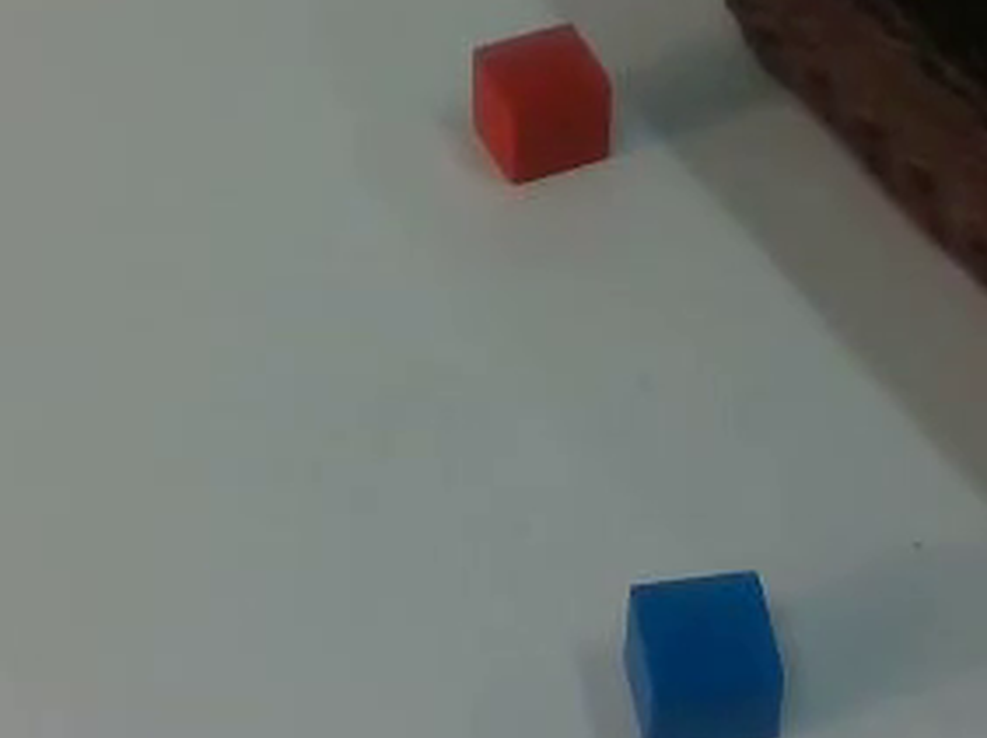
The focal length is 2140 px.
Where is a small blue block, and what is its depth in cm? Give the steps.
Location: (705, 666)
Edges: (629, 671), (778, 654)
Apparent size = √((778 − 629)² + (671 − 654)²) = 150 px
Actual size ≈ 3.2 cm
Distance from the camera = focal length × actual size ÷ apparent size = 2140 × 3.2 ÷ 150 = 45.7 cm
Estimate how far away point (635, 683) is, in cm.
47.0
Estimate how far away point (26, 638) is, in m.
0.488
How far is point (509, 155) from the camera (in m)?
0.579
